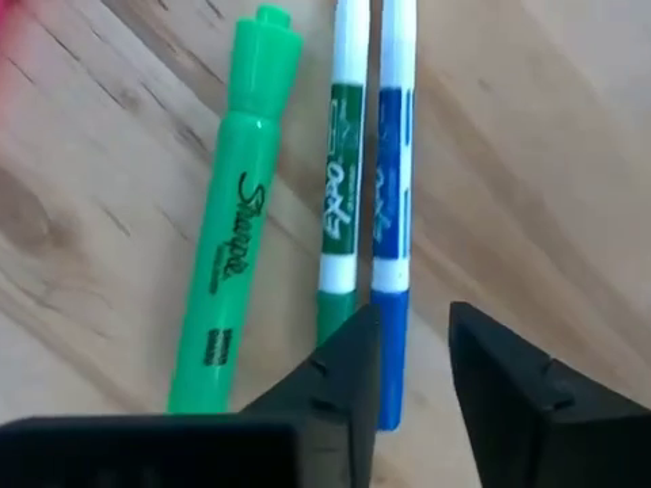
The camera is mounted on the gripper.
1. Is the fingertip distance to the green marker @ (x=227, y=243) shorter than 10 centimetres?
yes
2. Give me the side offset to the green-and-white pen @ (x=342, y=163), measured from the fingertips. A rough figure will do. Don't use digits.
left: two centimetres
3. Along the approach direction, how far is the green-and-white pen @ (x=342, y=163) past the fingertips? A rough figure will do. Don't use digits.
three centimetres
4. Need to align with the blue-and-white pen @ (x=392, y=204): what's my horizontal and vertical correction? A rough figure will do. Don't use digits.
left: one centimetre, up: two centimetres
